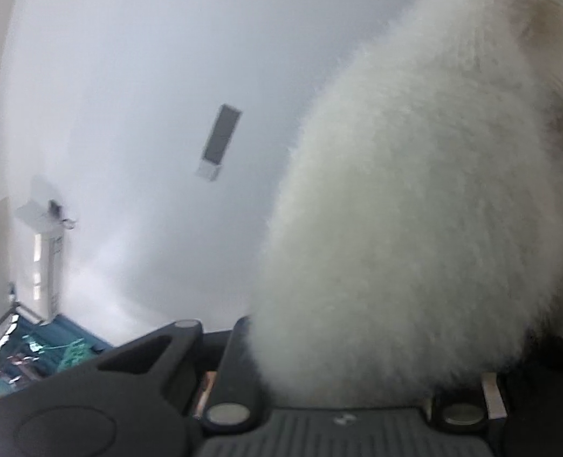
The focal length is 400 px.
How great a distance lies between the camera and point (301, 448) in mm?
54

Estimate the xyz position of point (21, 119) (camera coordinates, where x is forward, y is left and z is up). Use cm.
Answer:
(176.2, 143.4, 55.0)

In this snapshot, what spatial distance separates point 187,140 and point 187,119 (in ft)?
0.295

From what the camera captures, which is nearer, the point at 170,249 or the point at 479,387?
the point at 479,387

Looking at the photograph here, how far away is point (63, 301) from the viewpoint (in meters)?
2.317

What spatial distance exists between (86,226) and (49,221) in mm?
245

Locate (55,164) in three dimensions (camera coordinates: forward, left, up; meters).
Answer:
(1.844, 1.211, 0.312)

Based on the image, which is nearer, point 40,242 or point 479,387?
point 479,387

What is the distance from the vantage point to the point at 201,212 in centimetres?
180.4

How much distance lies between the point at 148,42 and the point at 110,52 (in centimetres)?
20.8

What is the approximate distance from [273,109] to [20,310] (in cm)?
203.4

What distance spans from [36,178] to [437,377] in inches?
92.02

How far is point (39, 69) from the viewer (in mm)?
1615

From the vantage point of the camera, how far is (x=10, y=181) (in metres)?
1.963

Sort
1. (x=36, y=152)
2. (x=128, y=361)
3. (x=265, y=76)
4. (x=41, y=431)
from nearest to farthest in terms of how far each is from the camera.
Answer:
(x=41, y=431) → (x=128, y=361) → (x=265, y=76) → (x=36, y=152)

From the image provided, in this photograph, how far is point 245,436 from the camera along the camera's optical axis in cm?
5.7

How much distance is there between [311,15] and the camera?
131.1 cm

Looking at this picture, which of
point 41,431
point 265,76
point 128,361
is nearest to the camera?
point 41,431

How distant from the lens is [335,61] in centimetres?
137.5

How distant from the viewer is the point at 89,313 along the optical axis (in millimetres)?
2312

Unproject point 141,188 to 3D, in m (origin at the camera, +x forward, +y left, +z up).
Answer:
(1.804, 0.672, 0.182)

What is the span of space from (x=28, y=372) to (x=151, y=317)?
0.821 metres

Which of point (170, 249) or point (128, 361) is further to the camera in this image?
point (170, 249)
